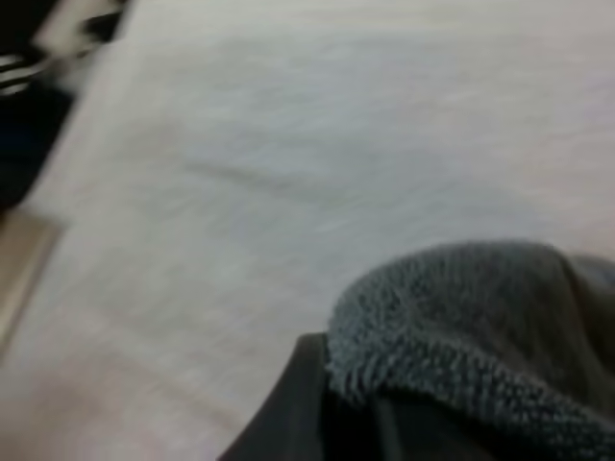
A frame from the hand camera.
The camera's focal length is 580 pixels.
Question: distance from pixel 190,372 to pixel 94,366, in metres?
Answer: The distance is about 0.109 metres.

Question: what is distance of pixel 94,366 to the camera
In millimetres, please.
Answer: That's 542 millimetres.

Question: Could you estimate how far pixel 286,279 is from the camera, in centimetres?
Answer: Somewhere near 48.8 centimetres.

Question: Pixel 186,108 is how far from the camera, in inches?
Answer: 24.1 inches from the camera.

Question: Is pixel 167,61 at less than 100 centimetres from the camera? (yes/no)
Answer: Yes.

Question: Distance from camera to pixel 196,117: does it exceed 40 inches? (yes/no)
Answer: No.

